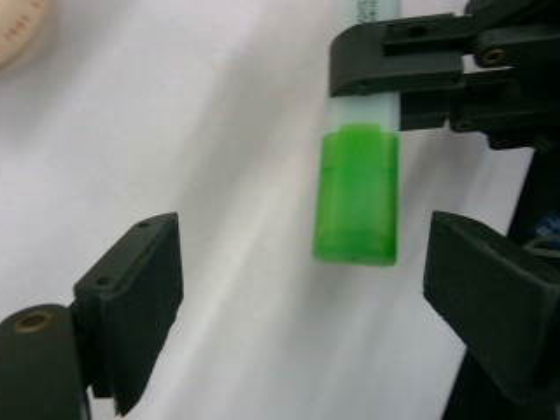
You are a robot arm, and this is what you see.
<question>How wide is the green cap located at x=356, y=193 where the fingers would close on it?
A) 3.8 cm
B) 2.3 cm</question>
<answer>B</answer>
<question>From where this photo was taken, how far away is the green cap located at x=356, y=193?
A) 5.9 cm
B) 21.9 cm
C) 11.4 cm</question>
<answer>C</answer>
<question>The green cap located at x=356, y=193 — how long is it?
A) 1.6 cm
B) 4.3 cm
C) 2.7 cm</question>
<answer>B</answer>
